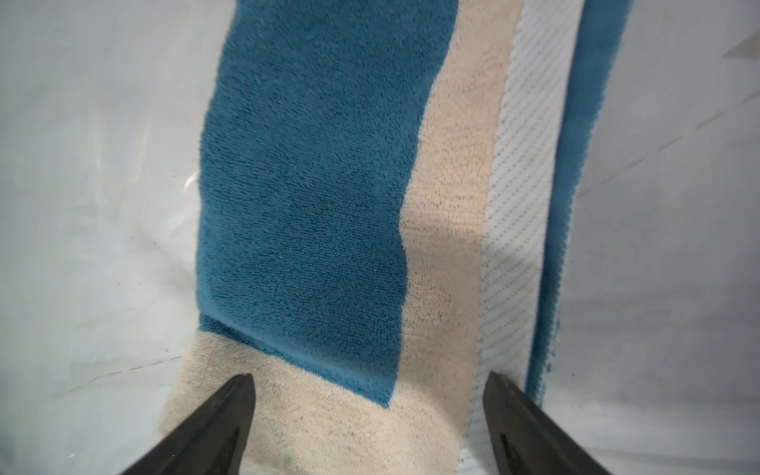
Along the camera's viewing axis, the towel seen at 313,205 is 117 millimeters out.
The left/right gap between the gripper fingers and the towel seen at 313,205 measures 27 millimeters left.
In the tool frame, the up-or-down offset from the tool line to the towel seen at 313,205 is 48 millimeters up.
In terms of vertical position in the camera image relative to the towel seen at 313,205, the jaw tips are further down.
